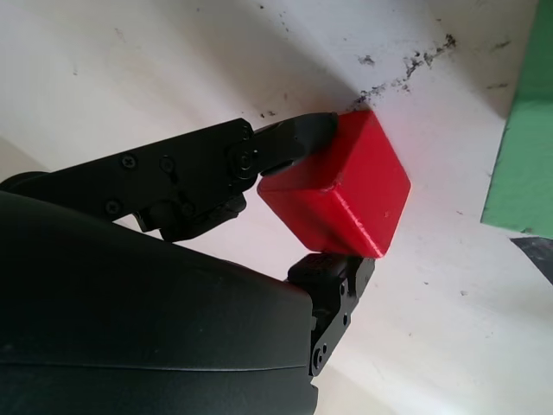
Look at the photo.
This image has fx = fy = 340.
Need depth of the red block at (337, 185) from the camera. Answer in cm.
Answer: About 12.3 cm.
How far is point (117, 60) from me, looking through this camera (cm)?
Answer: Roughly 21.4 cm from the viewpoint.
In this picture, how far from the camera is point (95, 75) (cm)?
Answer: Point (95, 75) sits about 24.2 cm away.
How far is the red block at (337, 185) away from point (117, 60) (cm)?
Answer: Estimated: 17.6 cm.
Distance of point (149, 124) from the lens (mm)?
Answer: Depth: 260 mm.
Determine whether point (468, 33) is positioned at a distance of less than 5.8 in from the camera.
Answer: yes
